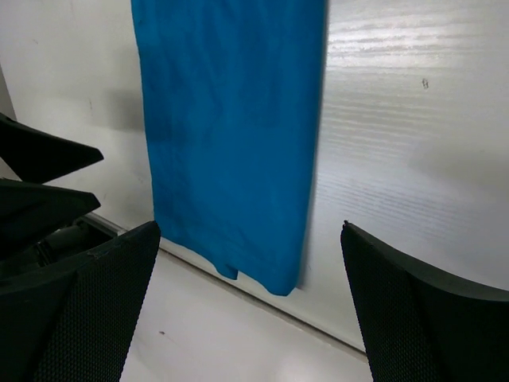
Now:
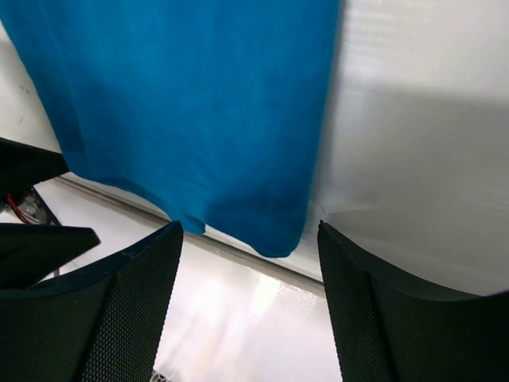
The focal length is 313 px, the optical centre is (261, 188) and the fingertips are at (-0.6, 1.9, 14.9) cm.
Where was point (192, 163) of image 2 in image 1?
[235, 231]
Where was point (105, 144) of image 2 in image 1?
[184, 215]
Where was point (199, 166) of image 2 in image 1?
[240, 233]
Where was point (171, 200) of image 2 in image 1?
[218, 254]
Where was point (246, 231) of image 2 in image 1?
[261, 273]
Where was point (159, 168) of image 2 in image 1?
[215, 233]
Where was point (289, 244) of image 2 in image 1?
[289, 284]
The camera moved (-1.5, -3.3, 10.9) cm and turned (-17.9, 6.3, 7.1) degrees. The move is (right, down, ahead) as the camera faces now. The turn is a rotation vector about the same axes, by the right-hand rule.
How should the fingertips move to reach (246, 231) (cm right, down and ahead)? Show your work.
Match in image 1: (261, 273)
Lens distortion: small
With the camera's turn undone = (261, 273) rotated by (17.9, -6.3, -7.1) degrees = (231, 175)
Disparity in y = 175 - 231 = -56 px
Pixels from centre = 175 - 188 = -13 px
Depth = (focal length * move down - pixels from centre * move ahead) / disparity = (313 * (-3.3) - (-13) * 10.9) / (-56) = (-1032.9 - (-141.7)) / (-56) = -891.2 / (-56) = 15.9 cm
Right of the camera = (x - centre x) * depth / focal length = (246 - 261) * 15.9 / 313 = -0.8 cm
Down from the camera = (y - centre y) * depth / focal length = (231 - 188) * 15.9 / 313 = 2.2 cm
From the fingertips = (right, down, depth) - fingertips = (-0.8, 2.2, 15.9) - (-0.6, 1.9, 14.9) = (-0.2, 0.3, 1.0) cm
Would the fingertips close on that exact spot? yes
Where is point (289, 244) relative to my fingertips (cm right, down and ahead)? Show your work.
Match in image 1: (289, 284)
Lens distortion: small
With the camera's turn undone = (289, 284) rotated by (17.9, -6.3, -7.1) degrees = (259, 181)
Disparity in y = 181 - 244 = -63 px
Pixels from centre = 181 - 188 = -7 px
Depth = (focal length * move down - pixels from centre * move ahead) / disparity = (313 * (-3.3) - (-7) * 10.9) / (-63) = (-1032.9 - (-76.3)) / (-63) = -956.6 / (-63) = 15.2 cm
Right of the camera = (x - centre x) * depth / focal length = (289 - 261) * 15.2 / 313 = 1.4 cm
Down from the camera = (y - centre y) * depth / focal length = (244 - 188) * 15.2 / 313 = 2.7 cm
From the fingertips = (right, down, depth) - fingertips = (1.4, 2.7, 15.2) - (-0.6, 1.9, 14.9) = (2.0, 0.8, 0.3) cm
Would the fingertips close on that exact spot? yes
